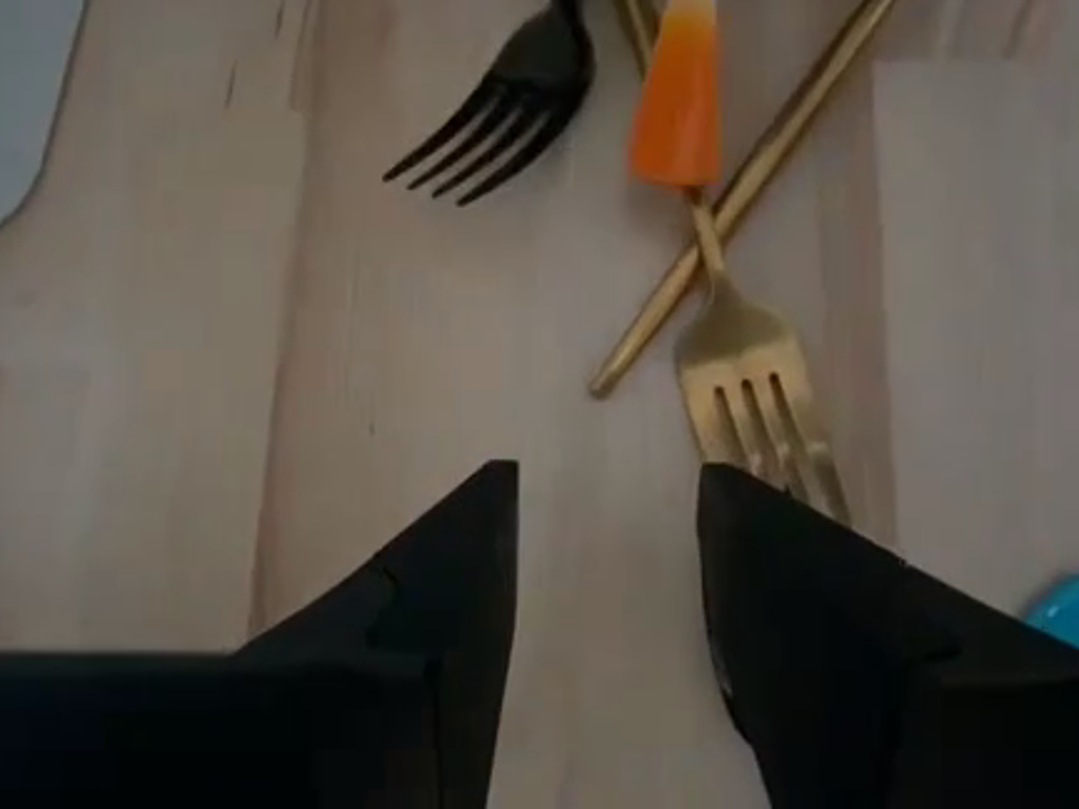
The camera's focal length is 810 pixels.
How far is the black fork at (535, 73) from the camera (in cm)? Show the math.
Actual size ≈ 2.3 cm
Edge pixels: (503, 47), (577, 106)
Apparent size = √((577 − 503)² + (106 − 47)²) = 95 px
Depth = focal length × actual size / apparent size = 810 × 2.3 / 95 = 19.6 cm
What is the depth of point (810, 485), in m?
0.171
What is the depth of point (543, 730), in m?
0.167
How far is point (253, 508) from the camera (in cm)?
18.1
